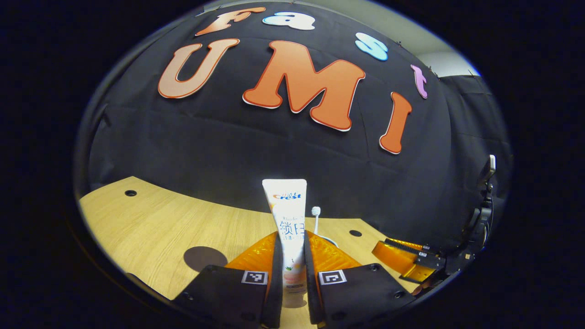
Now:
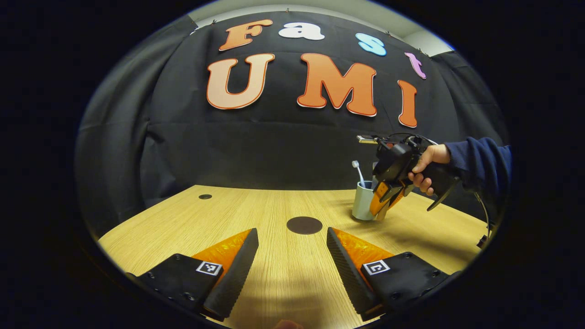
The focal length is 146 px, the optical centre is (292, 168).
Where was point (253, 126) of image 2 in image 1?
[186, 122]
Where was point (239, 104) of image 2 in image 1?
[180, 93]
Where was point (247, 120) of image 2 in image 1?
[183, 113]
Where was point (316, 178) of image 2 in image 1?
[248, 198]
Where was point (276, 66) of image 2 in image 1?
[236, 53]
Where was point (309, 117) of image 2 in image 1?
[255, 119]
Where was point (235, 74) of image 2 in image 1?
[191, 59]
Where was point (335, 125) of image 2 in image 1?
[287, 135]
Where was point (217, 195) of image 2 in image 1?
[142, 194]
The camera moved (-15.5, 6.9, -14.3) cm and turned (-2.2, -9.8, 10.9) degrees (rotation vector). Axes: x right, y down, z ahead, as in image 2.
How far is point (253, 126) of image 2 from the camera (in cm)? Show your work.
In image 1: (186, 122)
Lens distortion: too large to triangulate
Depth by eye ≈ 57.5 cm
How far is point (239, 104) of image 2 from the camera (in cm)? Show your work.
In image 1: (180, 93)
Lens distortion: too large to triangulate
Depth by eye ≈ 53.3 cm
